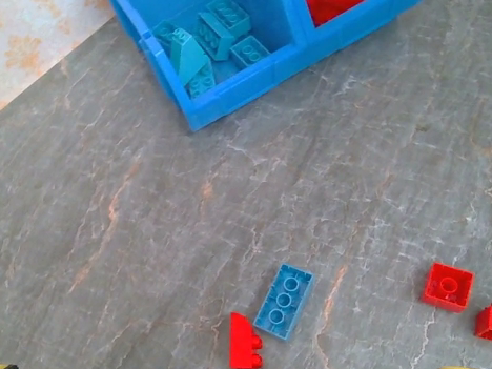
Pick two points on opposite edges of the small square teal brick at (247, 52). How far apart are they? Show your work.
Actual size ~ 3.9 cm
Opposite edges: (235, 60), (261, 43)
Size in pixels = sqrt((261 - 235)**2 + (60 - 43)**2) = 31 px
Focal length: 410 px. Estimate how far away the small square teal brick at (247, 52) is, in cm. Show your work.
Distance from the camera = focal length * actual size / size in pixels = 410 * 3.9 / 31 = 51.6 cm
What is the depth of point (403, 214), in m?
0.40
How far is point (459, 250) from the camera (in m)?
0.37
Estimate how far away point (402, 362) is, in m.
0.34
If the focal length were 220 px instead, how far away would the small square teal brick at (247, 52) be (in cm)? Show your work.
Distance from the camera = focal length * actual size / size in pixels = 220 * 3.9 / 31 = 27.7 cm
